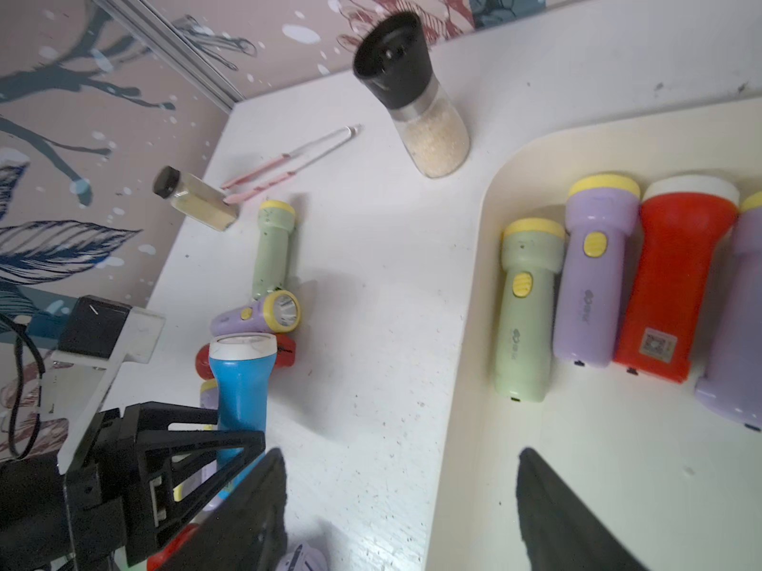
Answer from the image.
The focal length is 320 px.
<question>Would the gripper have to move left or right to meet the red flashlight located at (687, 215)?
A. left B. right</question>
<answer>B</answer>
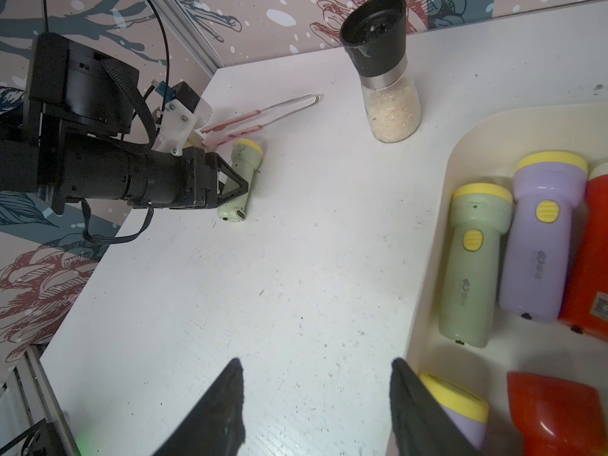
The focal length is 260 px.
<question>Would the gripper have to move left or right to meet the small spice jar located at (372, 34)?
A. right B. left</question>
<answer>A</answer>
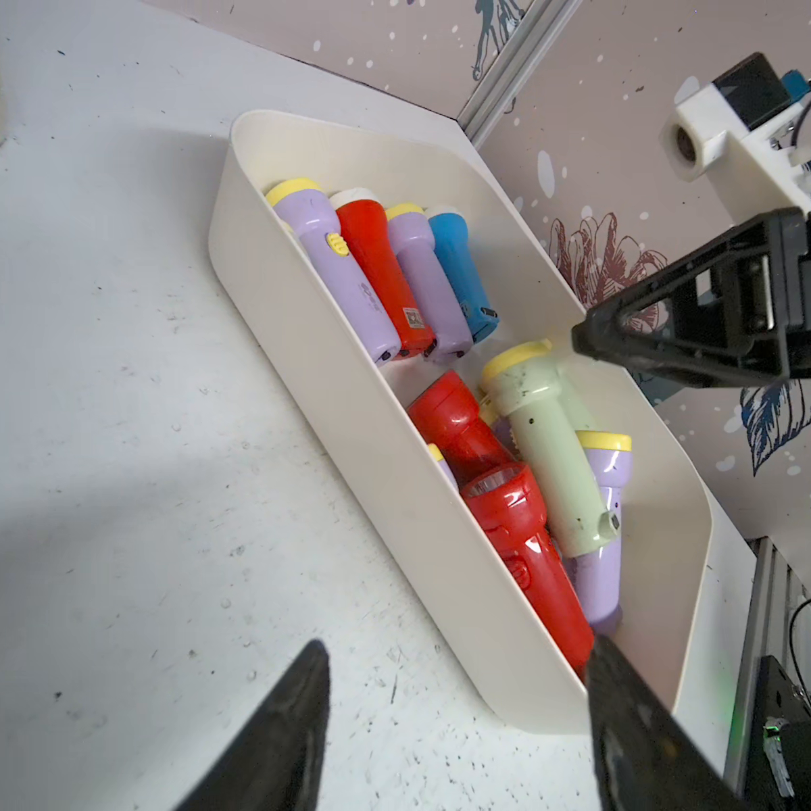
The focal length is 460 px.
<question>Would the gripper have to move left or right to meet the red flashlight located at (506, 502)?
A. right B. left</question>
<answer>A</answer>
